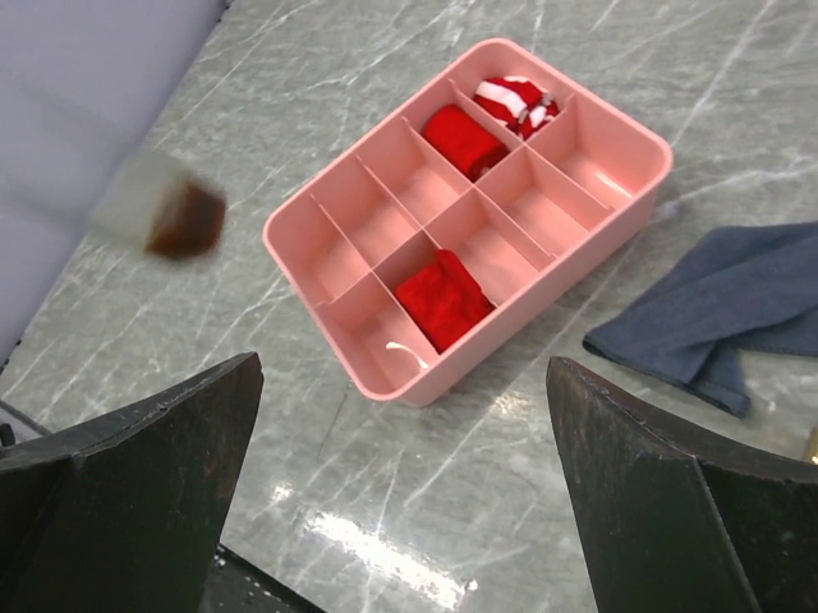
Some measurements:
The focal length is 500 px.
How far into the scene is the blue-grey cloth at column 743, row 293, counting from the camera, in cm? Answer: 38.1 centimetres.
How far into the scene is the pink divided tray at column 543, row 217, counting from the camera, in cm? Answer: 48.4 centimetres.
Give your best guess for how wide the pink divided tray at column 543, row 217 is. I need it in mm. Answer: 303 millimetres.
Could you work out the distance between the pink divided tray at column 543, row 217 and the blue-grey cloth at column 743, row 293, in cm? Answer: 18.0 centimetres.
